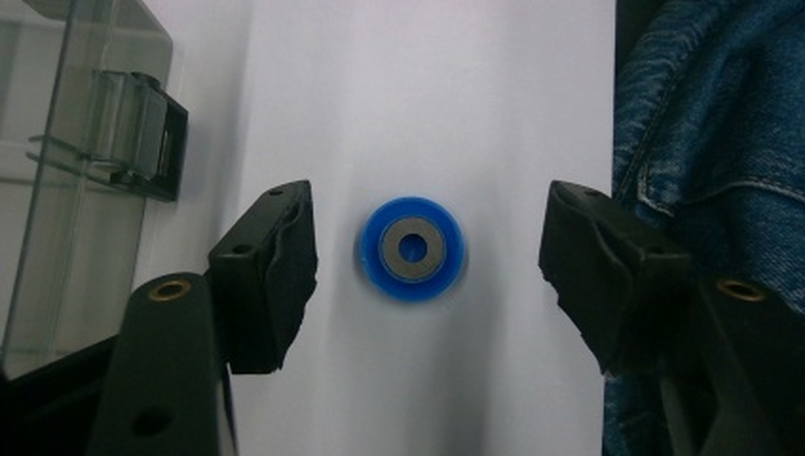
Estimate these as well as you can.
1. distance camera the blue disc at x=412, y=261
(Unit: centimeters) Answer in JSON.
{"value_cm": 11.8}
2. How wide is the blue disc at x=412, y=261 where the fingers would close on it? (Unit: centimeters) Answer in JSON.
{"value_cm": 3.0}
